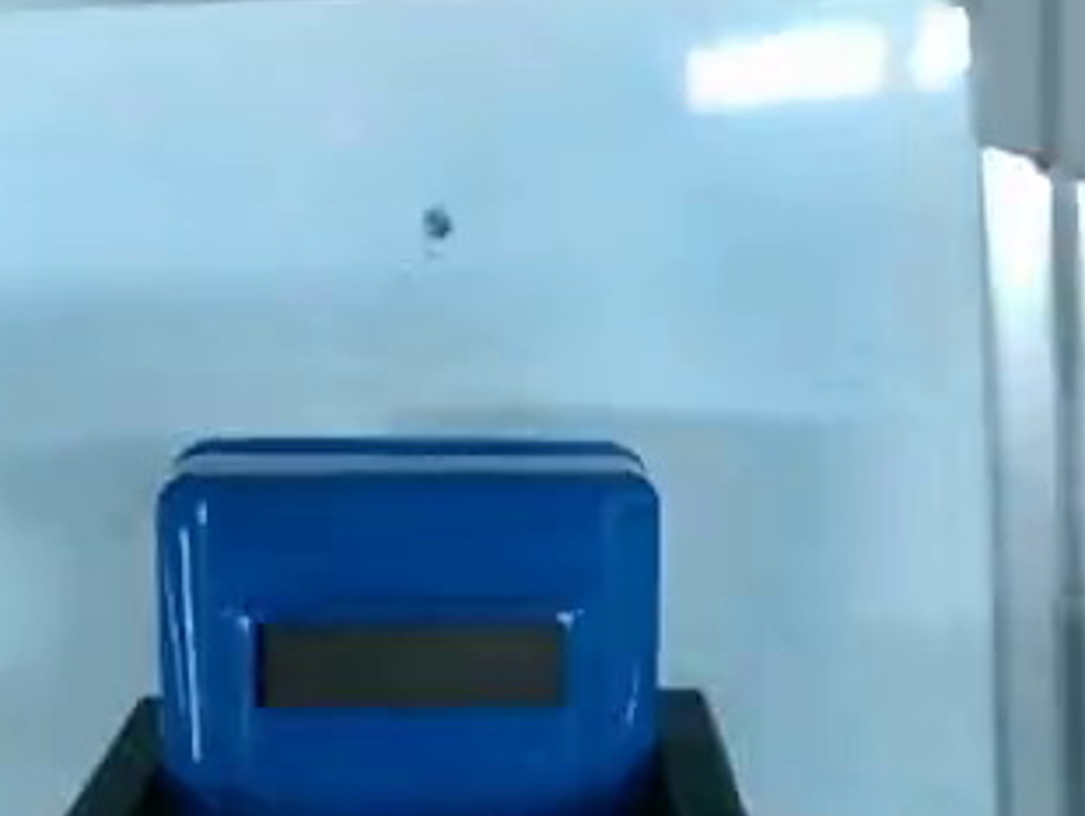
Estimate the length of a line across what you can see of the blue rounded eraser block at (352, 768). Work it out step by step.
True size ≈ 4.8 cm
Edge pixels: (166, 768), (649, 768)
Size in pixels = 649 - 166 = 483 px
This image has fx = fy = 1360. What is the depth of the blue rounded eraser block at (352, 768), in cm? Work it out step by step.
Depth = focal length × true size / size in pixels = 1360 × 4.8 / 483 = 13.5 cm
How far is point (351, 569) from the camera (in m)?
0.132
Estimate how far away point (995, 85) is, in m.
0.187
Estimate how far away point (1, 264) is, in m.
0.191
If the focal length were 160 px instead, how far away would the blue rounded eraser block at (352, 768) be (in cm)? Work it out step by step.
Depth = focal length × true size / size in pixels = 160 × 4.8 / 483 = 1.6 cm
